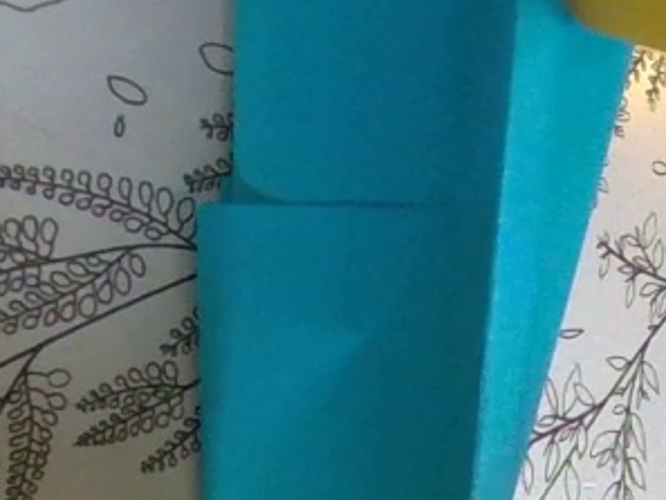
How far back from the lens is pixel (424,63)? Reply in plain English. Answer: Depth: 86 mm.
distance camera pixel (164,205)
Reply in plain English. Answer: 96 mm or so.
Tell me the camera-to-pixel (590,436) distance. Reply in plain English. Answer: It's about 139 mm away.
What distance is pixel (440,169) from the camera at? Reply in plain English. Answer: That's 85 mm.
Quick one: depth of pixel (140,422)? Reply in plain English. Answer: 92 mm.
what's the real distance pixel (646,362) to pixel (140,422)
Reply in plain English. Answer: It's about 93 mm.
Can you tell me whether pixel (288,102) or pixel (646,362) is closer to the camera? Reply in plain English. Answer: Pixel (288,102) is closest.
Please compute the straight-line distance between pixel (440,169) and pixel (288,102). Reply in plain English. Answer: 18 mm or so.
